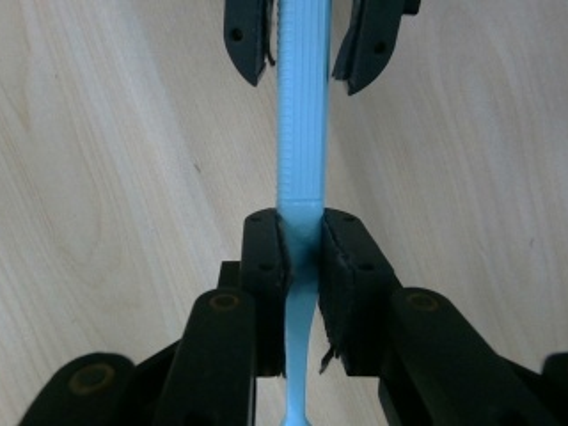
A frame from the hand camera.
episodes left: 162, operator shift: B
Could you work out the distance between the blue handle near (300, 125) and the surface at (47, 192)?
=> 156 millimetres
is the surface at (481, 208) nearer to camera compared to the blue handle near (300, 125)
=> no
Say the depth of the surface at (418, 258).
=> 184 millimetres
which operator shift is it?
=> It's operator shift B.
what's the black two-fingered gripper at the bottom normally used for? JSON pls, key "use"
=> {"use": "grasping and holding objects"}
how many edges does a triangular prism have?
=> A triangular prism has 9 edges.
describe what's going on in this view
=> A black gripper at the bottom is closed around a long light blue plastic handle. A second pair of black jaws at the top sits open on either side of it. The background is a pale wood-grain surface.
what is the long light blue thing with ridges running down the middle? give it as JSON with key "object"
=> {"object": "plastic handle with a ribbed grip"}
